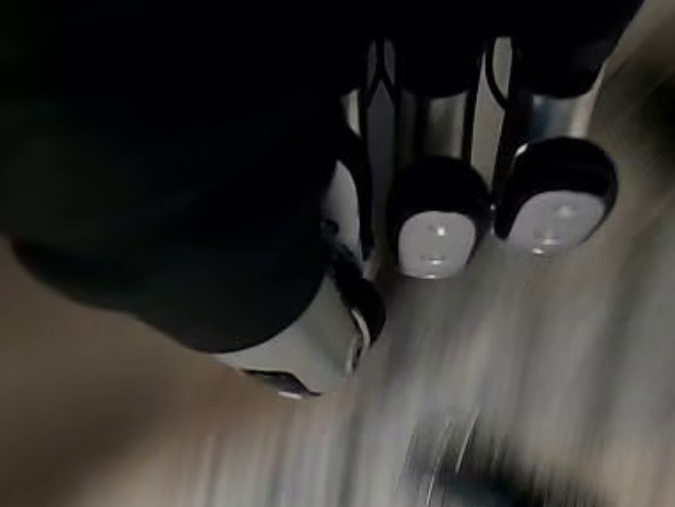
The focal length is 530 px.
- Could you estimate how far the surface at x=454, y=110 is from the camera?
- 10.8 centimeters.
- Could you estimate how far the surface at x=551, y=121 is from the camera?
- 9.7 centimeters.
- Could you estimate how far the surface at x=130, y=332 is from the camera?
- 20.0 centimeters.
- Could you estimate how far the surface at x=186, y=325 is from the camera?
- 7.3 centimeters.
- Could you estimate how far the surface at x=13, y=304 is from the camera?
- 17.2 centimeters.
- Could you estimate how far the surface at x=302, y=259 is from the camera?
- 7.6 centimeters.
